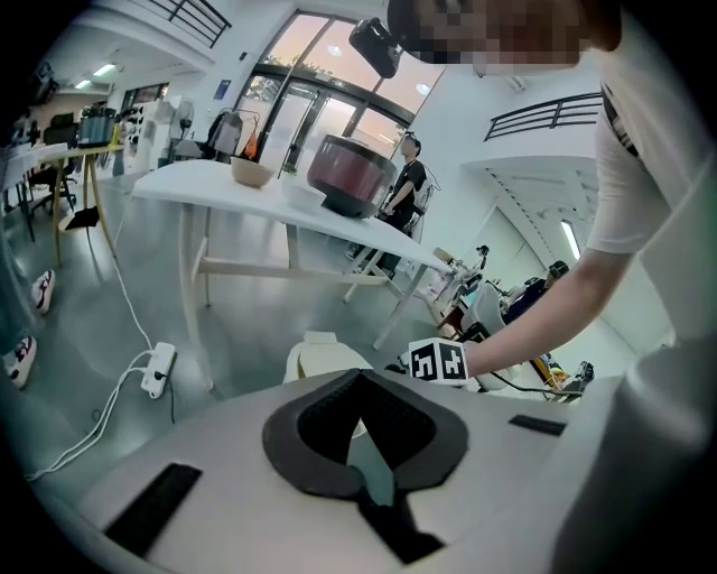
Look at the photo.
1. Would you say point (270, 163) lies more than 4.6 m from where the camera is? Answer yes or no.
No
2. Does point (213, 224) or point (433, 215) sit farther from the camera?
point (433, 215)
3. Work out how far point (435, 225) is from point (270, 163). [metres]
3.49
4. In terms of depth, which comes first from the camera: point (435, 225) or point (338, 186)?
point (338, 186)
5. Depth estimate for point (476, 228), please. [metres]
3.15
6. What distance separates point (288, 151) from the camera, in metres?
2.57
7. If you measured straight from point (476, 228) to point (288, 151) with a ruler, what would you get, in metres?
4.11
